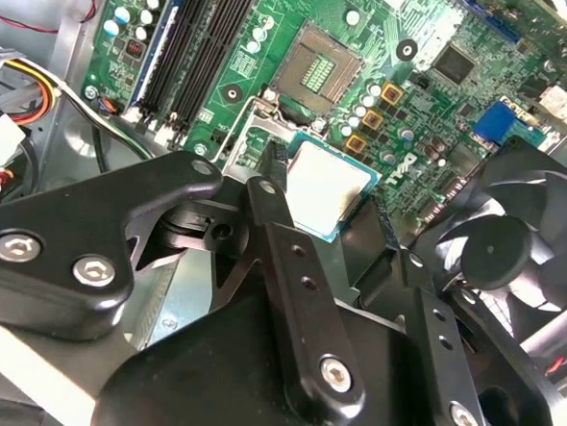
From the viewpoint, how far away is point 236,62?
0.733 feet

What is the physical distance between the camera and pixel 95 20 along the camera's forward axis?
219 millimetres

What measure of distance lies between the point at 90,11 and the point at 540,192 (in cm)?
25.5

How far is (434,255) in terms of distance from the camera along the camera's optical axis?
0.214m

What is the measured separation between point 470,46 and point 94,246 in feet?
0.754

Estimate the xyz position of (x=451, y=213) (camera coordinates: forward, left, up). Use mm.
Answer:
(214, -96, -1)

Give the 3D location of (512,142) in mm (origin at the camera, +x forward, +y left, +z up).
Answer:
(190, -117, 36)

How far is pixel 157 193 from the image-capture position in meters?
0.089

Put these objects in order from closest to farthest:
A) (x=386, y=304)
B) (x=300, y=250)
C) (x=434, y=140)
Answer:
(x=300, y=250) < (x=386, y=304) < (x=434, y=140)

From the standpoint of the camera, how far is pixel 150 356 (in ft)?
0.197

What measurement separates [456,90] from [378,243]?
0.151 m

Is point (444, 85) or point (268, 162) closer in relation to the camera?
point (268, 162)

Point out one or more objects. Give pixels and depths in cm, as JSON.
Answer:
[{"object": "cpu", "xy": [323, 187], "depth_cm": 15.2}, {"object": "black fan", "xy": [505, 249], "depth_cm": 16.5}, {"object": "socket", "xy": [317, 72], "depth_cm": 22.4}]

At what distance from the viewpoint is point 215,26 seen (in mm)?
210

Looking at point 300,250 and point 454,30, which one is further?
point 454,30

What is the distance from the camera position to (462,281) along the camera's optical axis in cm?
19.4

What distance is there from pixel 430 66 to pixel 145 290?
0.276 metres

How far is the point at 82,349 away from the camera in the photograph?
6.2 centimetres
